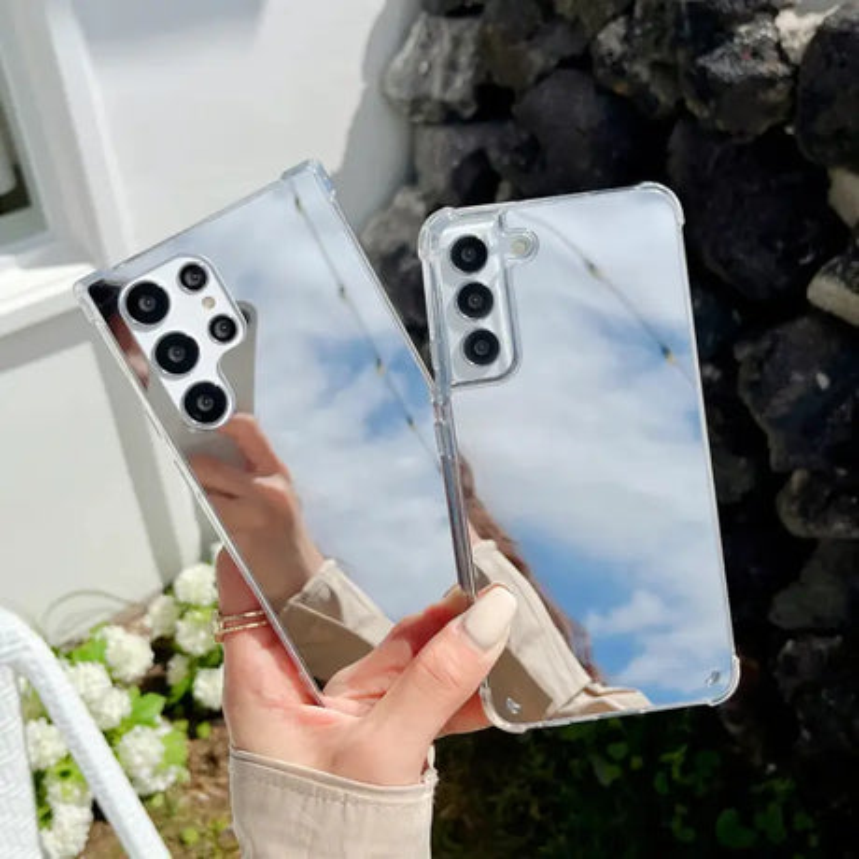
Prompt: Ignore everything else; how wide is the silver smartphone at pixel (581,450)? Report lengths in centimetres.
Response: To grasp the silver smartphone at pixel (581,450), the gripper must open about 7.9 cm.

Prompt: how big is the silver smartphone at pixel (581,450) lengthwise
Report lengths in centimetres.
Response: At its longest, the silver smartphone at pixel (581,450) measures roughly 15.7 cm.

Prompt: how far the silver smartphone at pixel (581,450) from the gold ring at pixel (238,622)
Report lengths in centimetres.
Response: The Euclidean distance from the silver smartphone at pixel (581,450) to the gold ring at pixel (238,622) measures 12.0 cm.

